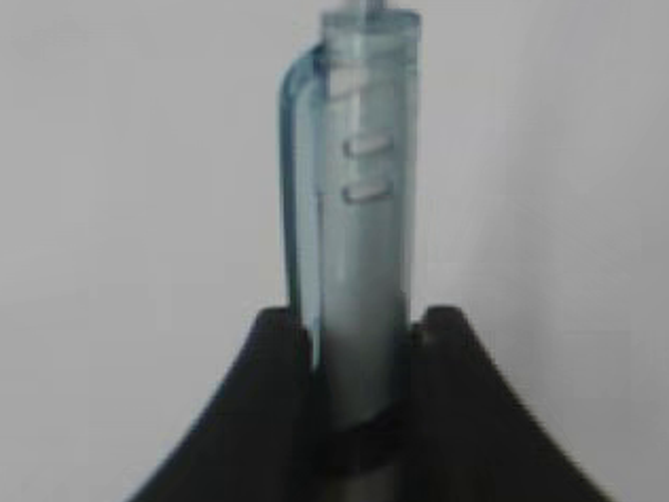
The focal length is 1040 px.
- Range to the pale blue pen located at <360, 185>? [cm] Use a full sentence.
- In camera coordinates, the pale blue pen located at <360, 185> has a depth of 10.5 cm.
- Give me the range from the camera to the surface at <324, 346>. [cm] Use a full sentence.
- The distance between the lens and the surface at <324, 346> is 11.1 cm.
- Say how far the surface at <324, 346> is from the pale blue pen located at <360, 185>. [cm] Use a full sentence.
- The pale blue pen located at <360, 185> lies at a distance from the surface at <324, 346> of about 1.8 cm.
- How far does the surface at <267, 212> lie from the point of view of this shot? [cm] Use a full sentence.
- The camera is separated from the surface at <267, 212> by 23.3 cm.
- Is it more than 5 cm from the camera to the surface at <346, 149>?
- yes
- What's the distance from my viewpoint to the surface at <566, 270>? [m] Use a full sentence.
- The surface at <566, 270> lies at roughly 0.214 m from the camera.
